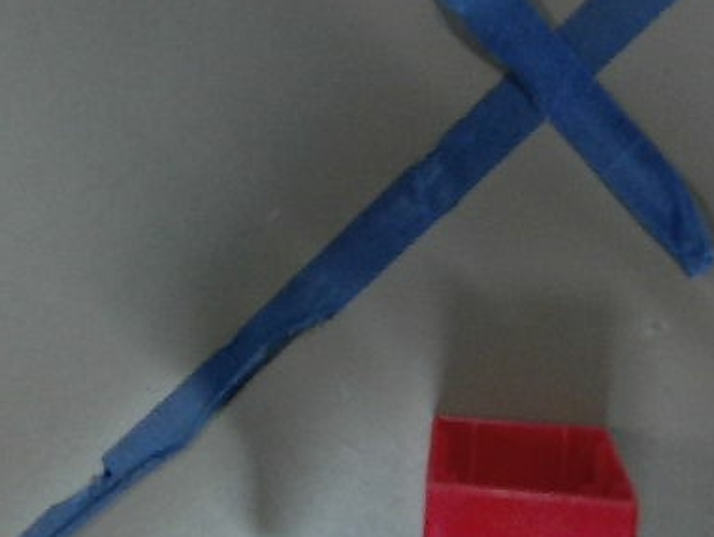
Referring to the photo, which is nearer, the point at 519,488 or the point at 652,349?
the point at 519,488

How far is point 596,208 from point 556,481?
1.92 inches

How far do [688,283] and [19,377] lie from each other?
0.123m

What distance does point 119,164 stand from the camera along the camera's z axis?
15.9 cm

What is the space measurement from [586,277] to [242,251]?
0.061m

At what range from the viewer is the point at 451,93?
150 millimetres

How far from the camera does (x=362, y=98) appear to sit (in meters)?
0.152

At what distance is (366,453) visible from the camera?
161 mm

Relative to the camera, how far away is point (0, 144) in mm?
161

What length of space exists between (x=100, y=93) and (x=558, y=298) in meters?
0.088

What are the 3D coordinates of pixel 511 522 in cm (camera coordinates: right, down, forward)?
(2.2, 3.7, 12.4)

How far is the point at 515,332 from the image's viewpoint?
154 millimetres

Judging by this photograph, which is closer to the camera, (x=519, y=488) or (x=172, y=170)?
(x=519, y=488)

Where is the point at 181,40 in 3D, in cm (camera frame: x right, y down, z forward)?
(-3.0, -3.9, 15.5)

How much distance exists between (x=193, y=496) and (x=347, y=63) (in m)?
0.084

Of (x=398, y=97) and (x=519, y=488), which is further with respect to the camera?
(x=398, y=97)

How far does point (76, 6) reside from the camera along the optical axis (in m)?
0.156

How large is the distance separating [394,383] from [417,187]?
3.6cm

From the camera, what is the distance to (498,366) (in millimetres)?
156

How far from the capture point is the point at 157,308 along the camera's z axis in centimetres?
16.2

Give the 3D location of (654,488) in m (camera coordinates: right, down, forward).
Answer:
(0.054, 0.040, 0.155)
